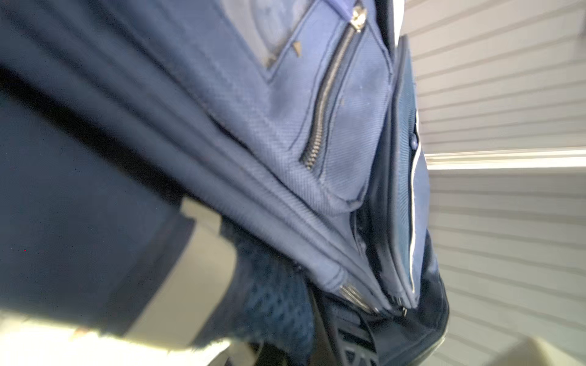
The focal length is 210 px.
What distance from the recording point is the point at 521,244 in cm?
55.2

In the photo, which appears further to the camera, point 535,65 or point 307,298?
point 535,65

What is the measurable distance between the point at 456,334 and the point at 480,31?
0.686 metres

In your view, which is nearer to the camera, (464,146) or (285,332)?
(285,332)

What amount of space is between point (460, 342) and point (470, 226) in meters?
0.307

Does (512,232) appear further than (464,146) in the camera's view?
No

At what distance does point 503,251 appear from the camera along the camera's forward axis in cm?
56.8

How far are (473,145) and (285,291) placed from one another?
0.824 metres

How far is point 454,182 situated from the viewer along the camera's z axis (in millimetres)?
707

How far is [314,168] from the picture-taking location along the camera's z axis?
0.226 feet

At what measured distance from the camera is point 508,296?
53.2cm

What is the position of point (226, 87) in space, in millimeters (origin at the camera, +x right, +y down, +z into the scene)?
(-17, -23, 52)

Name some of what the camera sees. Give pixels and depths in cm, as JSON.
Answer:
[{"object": "metal zipper", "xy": [323, 105], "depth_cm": 7.2}]

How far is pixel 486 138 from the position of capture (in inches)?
23.81

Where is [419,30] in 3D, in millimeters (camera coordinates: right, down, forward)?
(255, -289, 414)

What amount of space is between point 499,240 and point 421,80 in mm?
479

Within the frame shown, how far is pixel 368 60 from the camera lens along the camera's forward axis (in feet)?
0.301

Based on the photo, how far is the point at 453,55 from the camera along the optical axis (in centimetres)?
43.4
